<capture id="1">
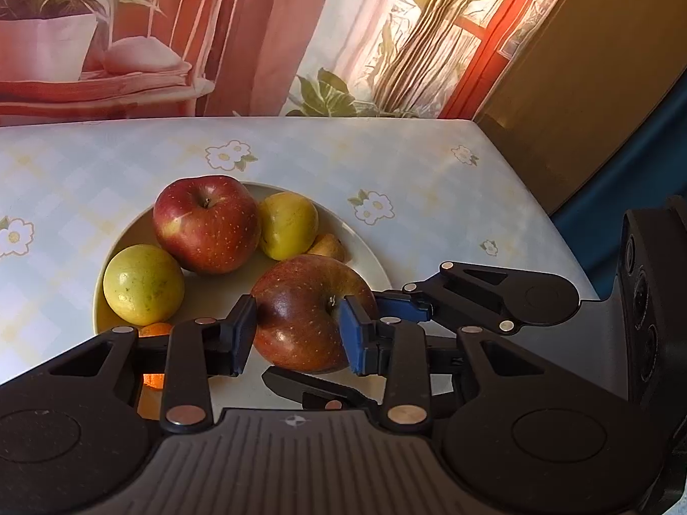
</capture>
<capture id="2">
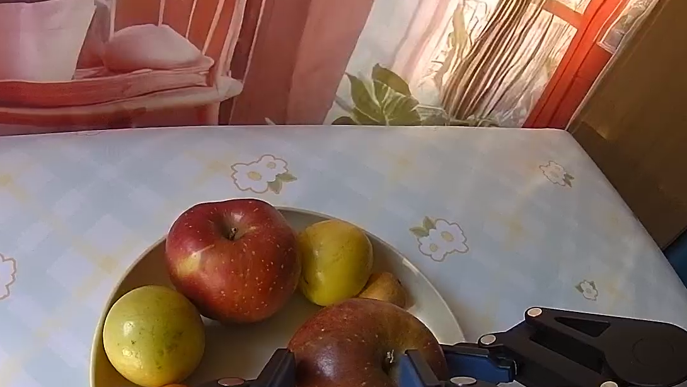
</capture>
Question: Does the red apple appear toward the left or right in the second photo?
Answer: left

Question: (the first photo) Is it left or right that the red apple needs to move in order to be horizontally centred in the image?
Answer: right

